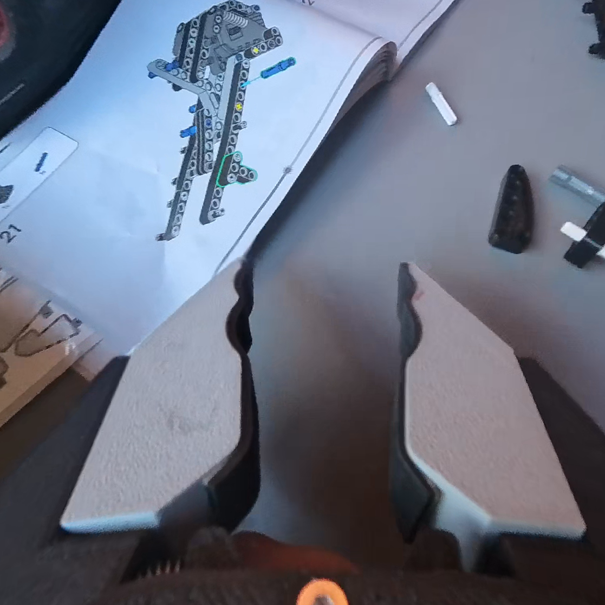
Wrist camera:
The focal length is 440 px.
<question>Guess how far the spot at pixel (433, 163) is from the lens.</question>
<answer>19.7 cm</answer>
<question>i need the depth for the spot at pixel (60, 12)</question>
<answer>20.0 cm</answer>
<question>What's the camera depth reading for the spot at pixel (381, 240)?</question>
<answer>18.3 cm</answer>
